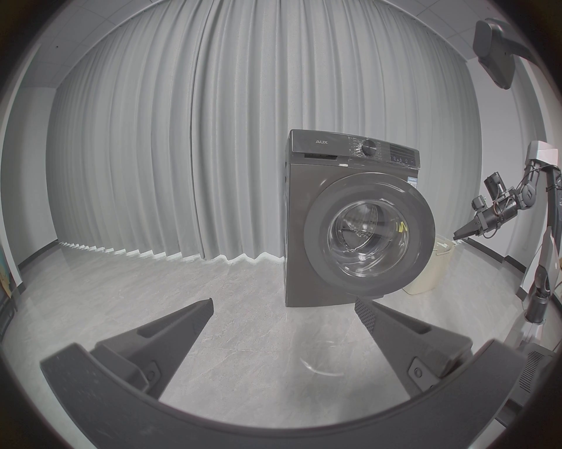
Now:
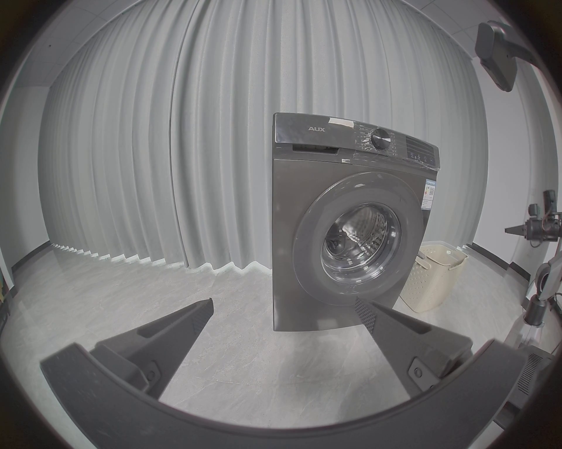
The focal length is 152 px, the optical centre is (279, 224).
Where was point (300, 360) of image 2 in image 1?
[310, 330]
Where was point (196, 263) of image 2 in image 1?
[212, 254]
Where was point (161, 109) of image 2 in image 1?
[180, 115]
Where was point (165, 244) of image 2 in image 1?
[182, 238]
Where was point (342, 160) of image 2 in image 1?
[340, 164]
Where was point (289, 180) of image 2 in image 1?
[301, 179]
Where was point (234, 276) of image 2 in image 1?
[246, 265]
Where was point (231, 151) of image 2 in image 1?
[246, 154]
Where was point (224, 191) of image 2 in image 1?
[240, 189]
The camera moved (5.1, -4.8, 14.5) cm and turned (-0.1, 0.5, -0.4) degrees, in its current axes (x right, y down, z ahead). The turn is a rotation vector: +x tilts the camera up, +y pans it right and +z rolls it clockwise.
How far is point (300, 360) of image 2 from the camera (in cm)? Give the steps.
In image 1: (310, 330)
Lens distortion: too large to triangulate
Depth by eye ≈ 49.2 cm
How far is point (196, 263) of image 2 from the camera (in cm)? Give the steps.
In image 1: (212, 254)
Lens distortion: too large to triangulate
Depth by eye ≈ 104.4 cm
